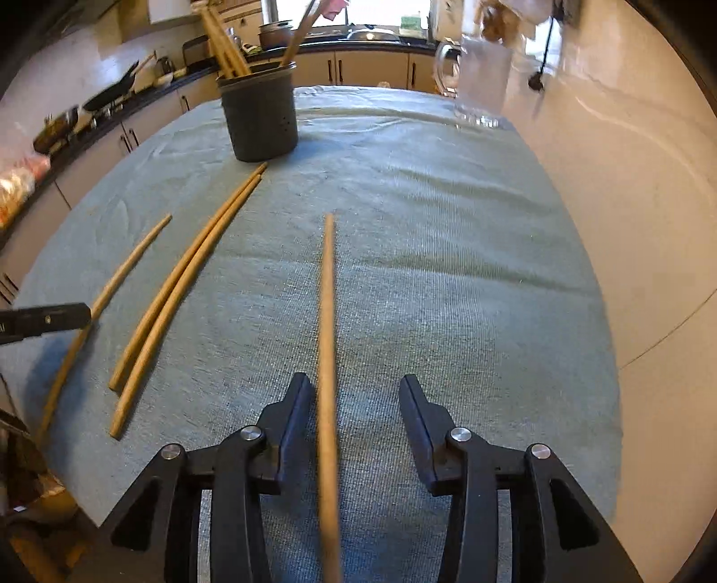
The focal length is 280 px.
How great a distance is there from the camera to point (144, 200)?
0.23 m

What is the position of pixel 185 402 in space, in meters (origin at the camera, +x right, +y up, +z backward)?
(-0.089, -0.049, -0.120)

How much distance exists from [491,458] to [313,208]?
192 millimetres

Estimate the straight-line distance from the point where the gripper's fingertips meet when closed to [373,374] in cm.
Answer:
1.0

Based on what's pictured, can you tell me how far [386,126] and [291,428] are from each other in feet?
1.14

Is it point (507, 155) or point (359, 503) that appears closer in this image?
point (359, 503)

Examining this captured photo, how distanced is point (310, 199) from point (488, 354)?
16.9 centimetres

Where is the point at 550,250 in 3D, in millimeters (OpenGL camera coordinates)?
(158, 47, -175)

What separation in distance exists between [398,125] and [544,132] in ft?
1.31

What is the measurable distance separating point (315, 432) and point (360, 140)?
0.29 metres

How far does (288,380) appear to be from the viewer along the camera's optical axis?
128 millimetres

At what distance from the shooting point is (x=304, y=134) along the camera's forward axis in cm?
28.0

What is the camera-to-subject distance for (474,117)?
0.33 m

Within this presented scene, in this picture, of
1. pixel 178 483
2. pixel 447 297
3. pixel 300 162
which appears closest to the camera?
pixel 178 483

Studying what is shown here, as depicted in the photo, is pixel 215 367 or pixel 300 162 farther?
pixel 300 162

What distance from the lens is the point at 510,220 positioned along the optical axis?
19.2 cm

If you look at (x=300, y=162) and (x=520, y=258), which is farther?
(x=300, y=162)

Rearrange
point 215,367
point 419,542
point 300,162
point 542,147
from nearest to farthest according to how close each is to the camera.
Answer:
point 419,542
point 215,367
point 300,162
point 542,147

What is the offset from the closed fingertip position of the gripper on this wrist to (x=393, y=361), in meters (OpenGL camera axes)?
(0.019, 0.011, -0.004)

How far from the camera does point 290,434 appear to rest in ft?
0.26

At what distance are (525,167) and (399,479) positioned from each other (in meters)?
0.34

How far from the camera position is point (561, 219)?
0.654 feet

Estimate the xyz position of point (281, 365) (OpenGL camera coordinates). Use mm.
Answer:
(-36, -28, -133)

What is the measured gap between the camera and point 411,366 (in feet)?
0.43

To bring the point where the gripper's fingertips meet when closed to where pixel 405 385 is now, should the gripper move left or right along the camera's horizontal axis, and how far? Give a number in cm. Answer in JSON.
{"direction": "right", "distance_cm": 2.0}

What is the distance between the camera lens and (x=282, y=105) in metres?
0.21

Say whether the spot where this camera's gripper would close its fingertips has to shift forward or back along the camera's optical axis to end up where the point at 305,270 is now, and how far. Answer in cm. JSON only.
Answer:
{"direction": "forward", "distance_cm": 3.5}
